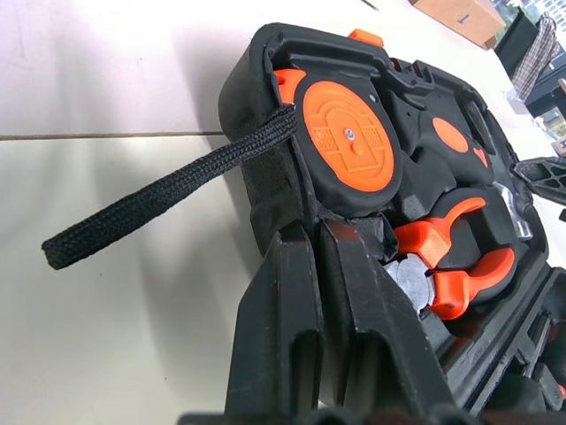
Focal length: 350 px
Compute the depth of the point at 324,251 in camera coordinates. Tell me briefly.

The depth of the point at 324,251 is 83mm.

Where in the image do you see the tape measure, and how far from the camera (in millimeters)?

344,142, 125mm

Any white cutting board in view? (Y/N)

N

